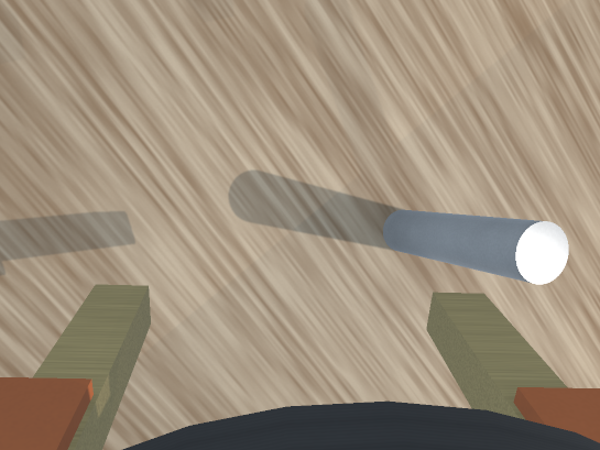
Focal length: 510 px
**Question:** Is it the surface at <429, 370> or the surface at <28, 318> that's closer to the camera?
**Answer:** surface at <28, 318>

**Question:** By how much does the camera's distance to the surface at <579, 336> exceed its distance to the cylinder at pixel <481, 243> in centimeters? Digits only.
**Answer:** 10.8

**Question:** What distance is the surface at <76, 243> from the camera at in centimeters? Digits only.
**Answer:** 19.9

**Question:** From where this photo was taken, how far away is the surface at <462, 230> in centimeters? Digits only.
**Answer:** 18.7

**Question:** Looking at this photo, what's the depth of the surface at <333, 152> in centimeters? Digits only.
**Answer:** 23.1

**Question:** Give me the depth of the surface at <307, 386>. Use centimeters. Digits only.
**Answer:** 23.5

